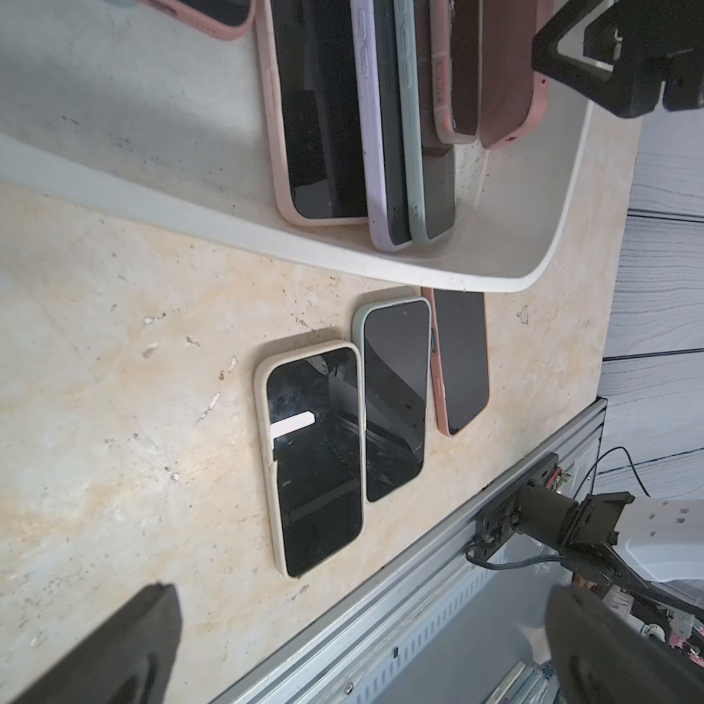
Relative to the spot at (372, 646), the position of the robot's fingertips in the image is higher.
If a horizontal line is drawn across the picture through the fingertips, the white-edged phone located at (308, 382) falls above it.
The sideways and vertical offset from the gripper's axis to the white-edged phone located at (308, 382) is 1.0 inches to the left and 1.1 inches down.
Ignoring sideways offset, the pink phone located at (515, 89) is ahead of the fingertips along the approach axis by 7.9 inches.
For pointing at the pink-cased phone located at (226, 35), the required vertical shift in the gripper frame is up.
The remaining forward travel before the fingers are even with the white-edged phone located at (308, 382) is 6.0 inches.
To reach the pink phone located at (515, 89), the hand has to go right.
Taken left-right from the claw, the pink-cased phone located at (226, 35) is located 2.1 inches to the left.
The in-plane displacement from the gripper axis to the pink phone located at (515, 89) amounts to 3.7 inches to the right and 4.7 inches up.
